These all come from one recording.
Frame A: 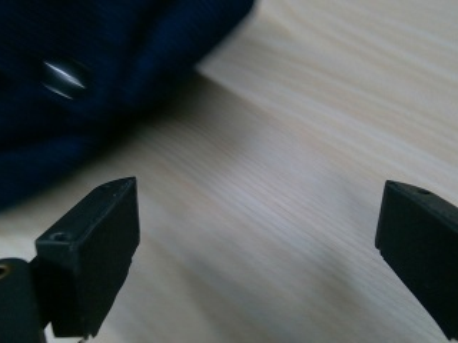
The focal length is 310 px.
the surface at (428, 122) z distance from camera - 0.141 m
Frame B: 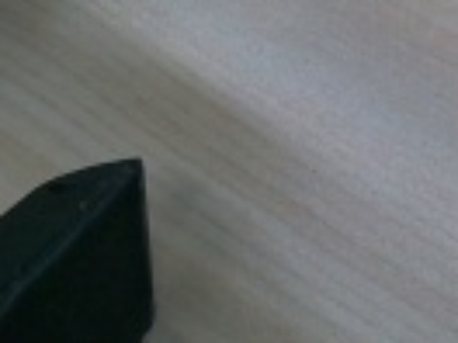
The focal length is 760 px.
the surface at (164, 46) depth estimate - 0.126 m
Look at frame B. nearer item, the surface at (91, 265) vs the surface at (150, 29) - the surface at (91, 265)
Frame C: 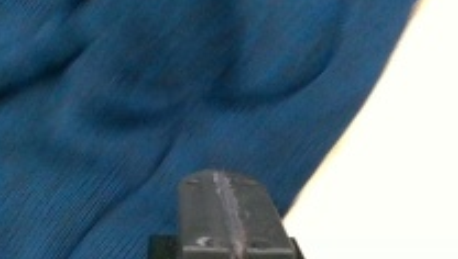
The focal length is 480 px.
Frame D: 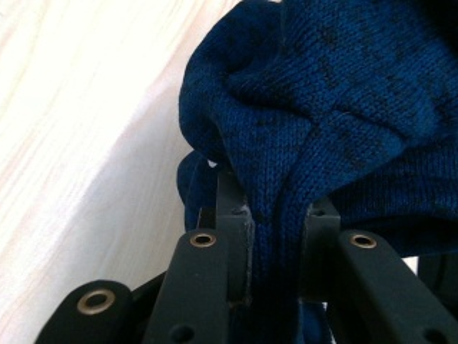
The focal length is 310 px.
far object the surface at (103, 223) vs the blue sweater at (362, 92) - the surface at (103, 223)
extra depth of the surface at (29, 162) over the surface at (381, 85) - 0.147 m
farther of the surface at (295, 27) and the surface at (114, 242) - the surface at (114, 242)
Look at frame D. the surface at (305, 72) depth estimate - 0.078 m
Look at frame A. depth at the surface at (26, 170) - 0.119 m
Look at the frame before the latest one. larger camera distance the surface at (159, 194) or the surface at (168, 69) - the surface at (168, 69)
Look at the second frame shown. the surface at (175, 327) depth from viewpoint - 0.107 m
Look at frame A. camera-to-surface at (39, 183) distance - 0.123 m
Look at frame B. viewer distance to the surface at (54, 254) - 0.069 m
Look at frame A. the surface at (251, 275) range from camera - 0.114 m
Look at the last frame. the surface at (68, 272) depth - 0.206 m
